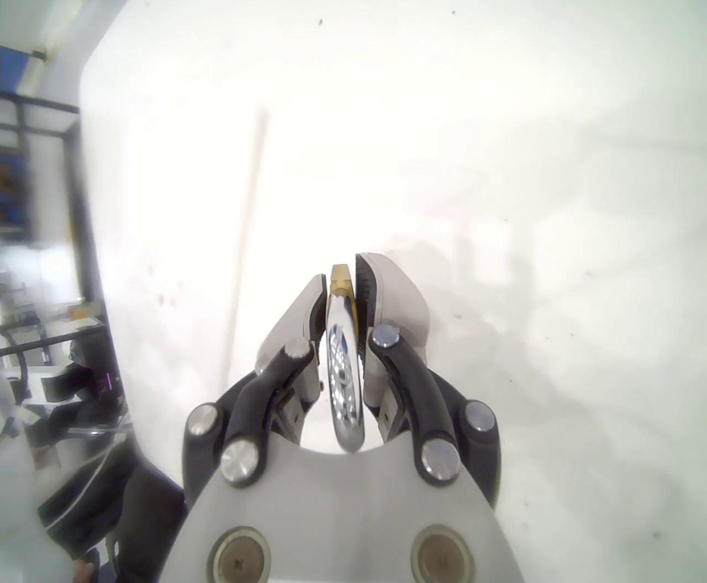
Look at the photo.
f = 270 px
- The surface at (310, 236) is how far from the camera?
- 7 inches
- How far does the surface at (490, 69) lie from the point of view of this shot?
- 4 inches
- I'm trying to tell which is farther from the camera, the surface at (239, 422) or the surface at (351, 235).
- the surface at (351, 235)
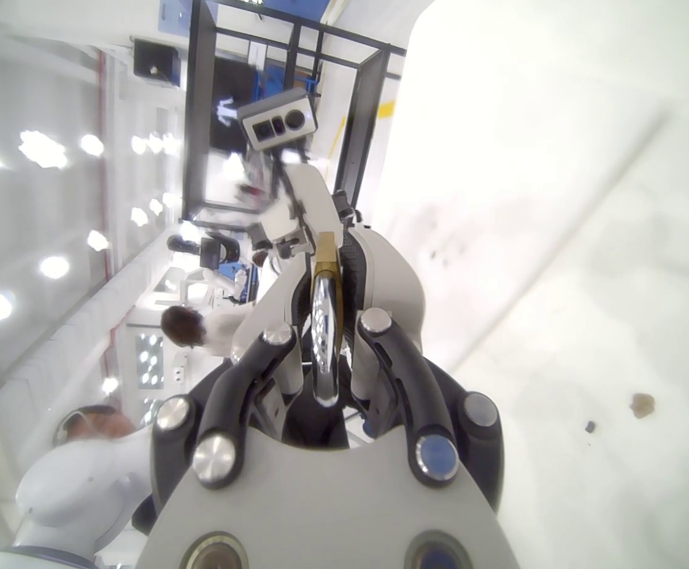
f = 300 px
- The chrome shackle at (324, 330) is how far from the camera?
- 4 inches
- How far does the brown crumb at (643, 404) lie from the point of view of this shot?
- 6 inches
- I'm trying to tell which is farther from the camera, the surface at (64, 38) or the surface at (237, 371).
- the surface at (64, 38)
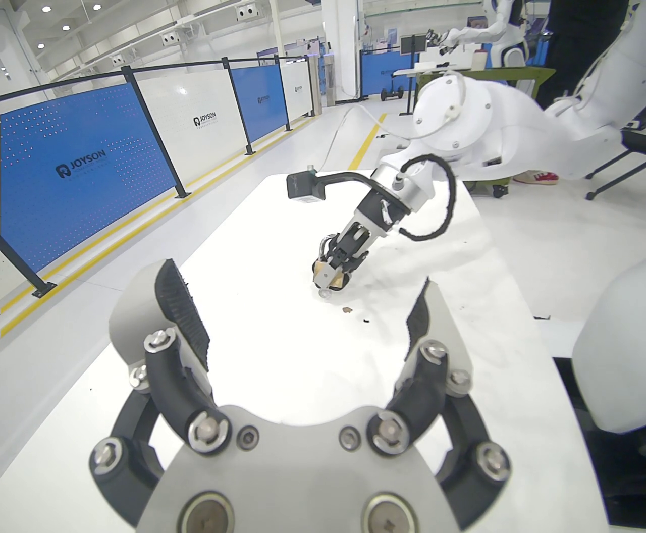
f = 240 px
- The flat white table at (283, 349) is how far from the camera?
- 13 inches
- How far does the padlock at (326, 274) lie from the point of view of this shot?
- 13 inches
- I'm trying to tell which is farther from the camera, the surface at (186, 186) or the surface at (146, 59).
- the surface at (146, 59)
